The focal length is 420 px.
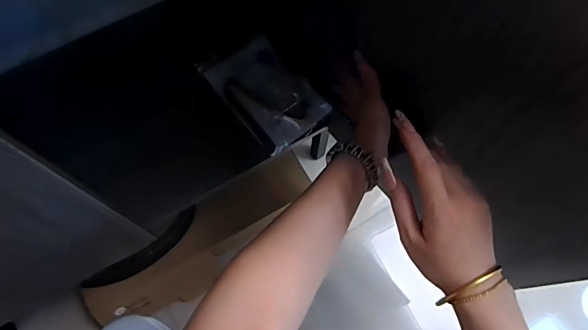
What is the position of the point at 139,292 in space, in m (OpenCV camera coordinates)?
(-0.288, 0.238, 0.780)

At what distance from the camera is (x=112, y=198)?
0.748 metres

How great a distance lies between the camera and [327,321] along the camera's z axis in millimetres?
841

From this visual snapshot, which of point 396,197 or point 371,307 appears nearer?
point 396,197

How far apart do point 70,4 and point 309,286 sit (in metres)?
0.707

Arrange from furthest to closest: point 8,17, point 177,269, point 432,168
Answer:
1. point 177,269
2. point 8,17
3. point 432,168

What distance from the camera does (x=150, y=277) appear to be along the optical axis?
78.3cm

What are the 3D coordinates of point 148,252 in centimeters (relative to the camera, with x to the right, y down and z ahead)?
(-27.0, 16.2, 77.6)

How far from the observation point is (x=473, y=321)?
329mm

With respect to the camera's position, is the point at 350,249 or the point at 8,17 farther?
the point at 350,249

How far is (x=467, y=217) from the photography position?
0.334 meters

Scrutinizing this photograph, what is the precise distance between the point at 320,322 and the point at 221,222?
28.5 cm

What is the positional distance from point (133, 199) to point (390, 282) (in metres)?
0.513

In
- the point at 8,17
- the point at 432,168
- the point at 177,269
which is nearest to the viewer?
the point at 432,168

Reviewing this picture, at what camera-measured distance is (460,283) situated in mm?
331

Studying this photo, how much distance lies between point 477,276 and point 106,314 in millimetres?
688

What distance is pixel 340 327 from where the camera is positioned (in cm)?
83.1

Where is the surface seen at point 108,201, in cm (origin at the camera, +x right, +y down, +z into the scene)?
(-33.1, 6.5, 74.4)

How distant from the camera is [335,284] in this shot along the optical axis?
85.6 cm

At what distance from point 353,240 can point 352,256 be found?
0.033 meters

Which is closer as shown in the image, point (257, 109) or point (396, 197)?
point (396, 197)

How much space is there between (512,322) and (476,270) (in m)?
0.046

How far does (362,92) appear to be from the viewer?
485 millimetres
